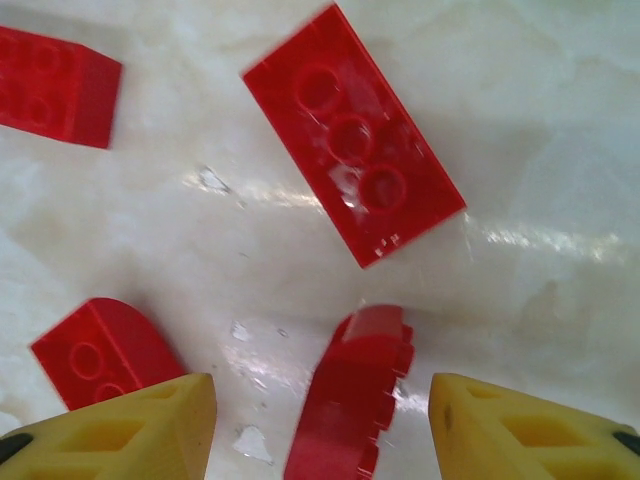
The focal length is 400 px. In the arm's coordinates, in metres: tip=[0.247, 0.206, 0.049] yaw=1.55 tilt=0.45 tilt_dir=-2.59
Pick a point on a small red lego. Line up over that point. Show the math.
Small red lego: at (58, 85)
Going straight down, the gripper lands at: (328, 382)
Gap right in the picture ≈ -0.092 m
Gap up in the picture ≈ 0.084 m
Picture right, in the arm's axes = (cos(yaw), sin(yaw)) = (cos(1.55), sin(1.55)) = (0.021, 1.000)
Picture up, in the arm's axes = (-sin(yaw), cos(yaw)) = (-1.000, 0.021)
Move = gap right × picture right + gap up × picture up = -0.092 × (0.021, 1.000) + 0.084 × (-1.000, 0.021) = (-0.086, -0.090) m
Goal = tip + move = (0.247, 0.206) + (-0.086, -0.090) = (0.161, 0.116) m
Distance to move = √((-0.086)² + (-0.090)²) = 0.124 m
Lined up before the move (within 0.02 m)? 0.124 ≥ 0.02, so no
